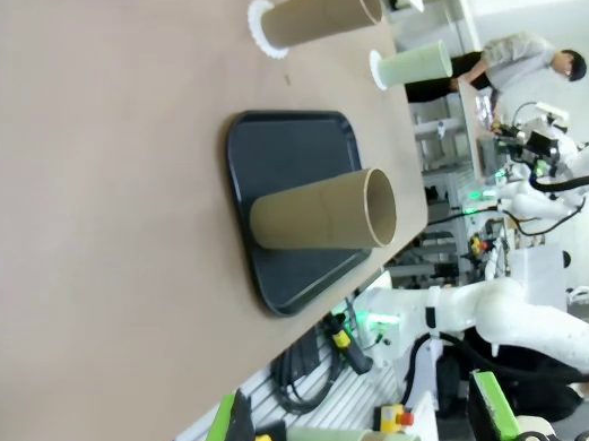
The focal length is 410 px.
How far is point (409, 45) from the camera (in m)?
3.664
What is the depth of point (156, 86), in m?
0.371
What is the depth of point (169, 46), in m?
0.385
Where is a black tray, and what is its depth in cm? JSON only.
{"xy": [278, 149], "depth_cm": 54.4}
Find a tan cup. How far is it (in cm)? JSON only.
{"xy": [344, 212], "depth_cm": 40.6}
